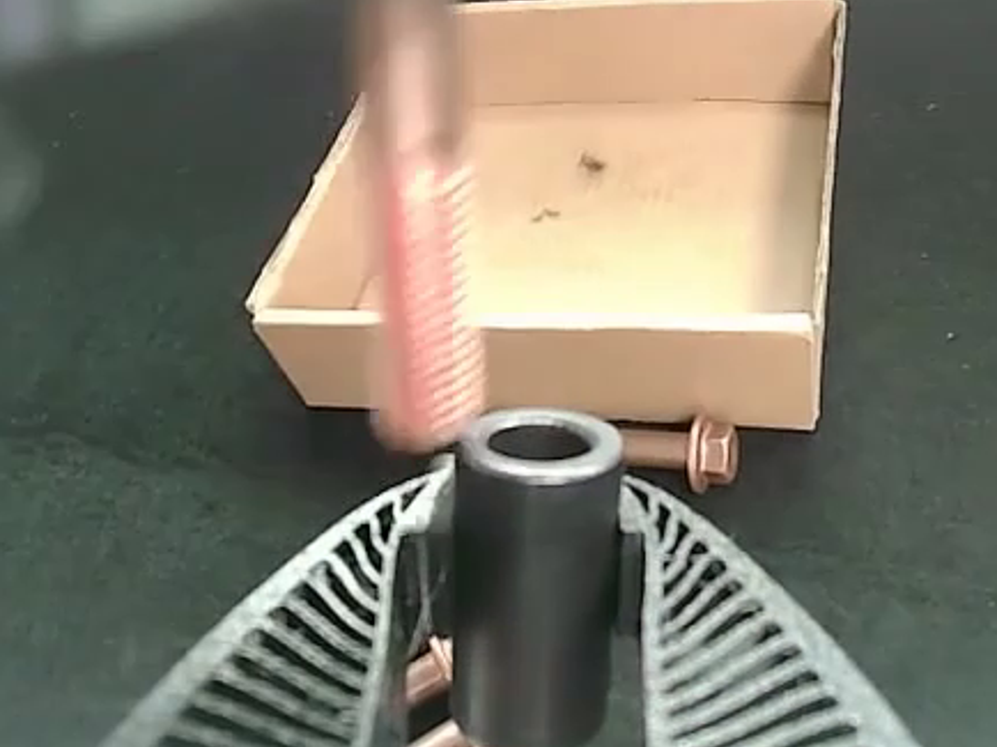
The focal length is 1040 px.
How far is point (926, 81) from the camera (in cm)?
39.0
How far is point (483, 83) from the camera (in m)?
0.40
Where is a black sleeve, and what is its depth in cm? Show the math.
Pixel: (536, 603)
Opposite edges: (453, 581), (616, 586)
Size in pixels = √((616 - 453)² + (586 - 581)²) = 163 px
Physical size ≈ 1.9 cm
Depth = focal length · physical size / size in pixels = 1040 · 1.9 / 163 = 12.1 cm
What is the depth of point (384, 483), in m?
0.31
